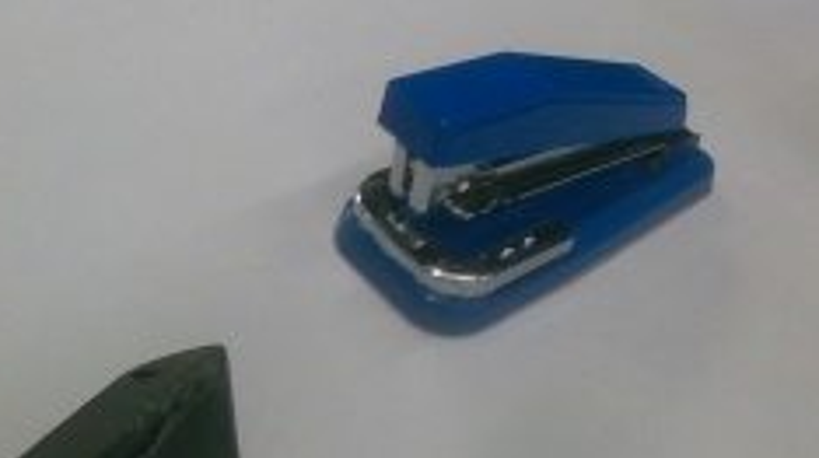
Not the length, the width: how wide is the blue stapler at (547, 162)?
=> 6.9 centimeters
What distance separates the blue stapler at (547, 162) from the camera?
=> 22.1 centimeters
